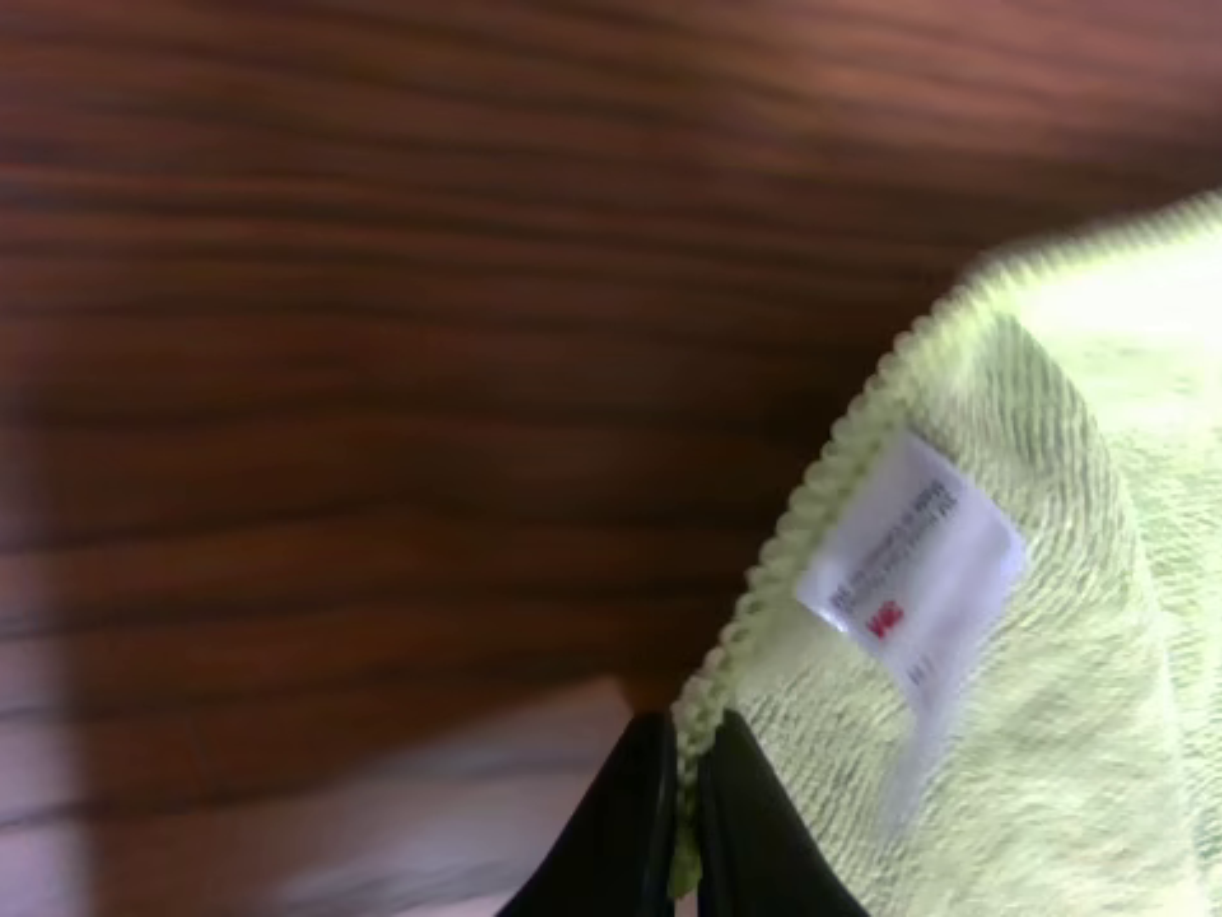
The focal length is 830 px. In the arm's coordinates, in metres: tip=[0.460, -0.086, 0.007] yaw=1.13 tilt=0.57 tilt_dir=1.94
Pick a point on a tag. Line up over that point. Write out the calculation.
Tag: pixel (915, 569)
Spot straight below the gripper: (624, 706)
Offset right in the image: about 0.041 m
Offset up in the image: about 0.017 m
Image right, in the arm's axes = (cos(yaw), sin(yaw)) = (cos(1.13), sin(1.13)) = (0.427, 0.904)
Image up, in the arm's axes = (-sin(yaw), cos(yaw)) = (-0.904, 0.427)
Move = offset right * image right + offset up * image up = 0.041 * (0.427, 0.904) + 0.017 * (-0.904, 0.427) = (0.002, 0.044) m
Goal = tip + move = (0.460, -0.086) + (0.002, 0.044) = (0.462, -0.042) m
Length of the move = sqrt(0.002^2 + 0.044^2) = 0.044 m
Lined up before moving (within 0.02 m)? 0.044 >= 0.02, so no
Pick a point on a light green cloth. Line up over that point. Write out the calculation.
Light green cloth: pixel (1192, 378)
Spot straight below the gripper: (624, 706)
Offset right in the image: about 0.103 m
Offset up in the image: about 0.045 m
Image right, in the arm's axes = (cos(yaw), sin(yaw)) = (cos(1.13), sin(1.13)) = (0.427, 0.904)
Image up, in the arm's axes = (-sin(yaw), cos(yaw)) = (-0.904, 0.427)
Move = offset right * image right + offset up * image up = 0.103 * (0.427, 0.904) + 0.045 * (-0.904, 0.427) = (0.003, 0.112) m
Goal = tip + move = (0.460, -0.086) + (0.003, 0.112) = (0.463, 0.026) m
Length of the move = sqrt(0.003^2 + 0.112^2) = 0.112 m
Lined up before moving (within 0.02 m)? 0.112 >= 0.02, so no
